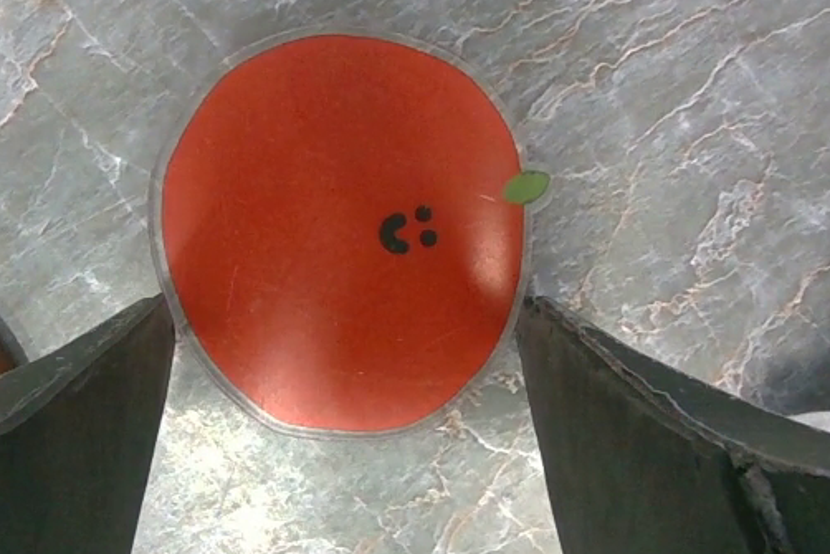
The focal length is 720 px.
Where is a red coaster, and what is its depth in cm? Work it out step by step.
Position in the image: (341, 232)
Opposite edges: (330, 429), (353, 36)
Size in the image = sqrt((353 - 330)**2 + (429 - 36)**2) = 394 px
True size ~ 8.3 cm
Depth = focal length * true size / size in the image = 720 * 8.3 / 394 = 15.2 cm
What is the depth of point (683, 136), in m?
0.145
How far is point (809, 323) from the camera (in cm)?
15.1
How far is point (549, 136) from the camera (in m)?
0.146
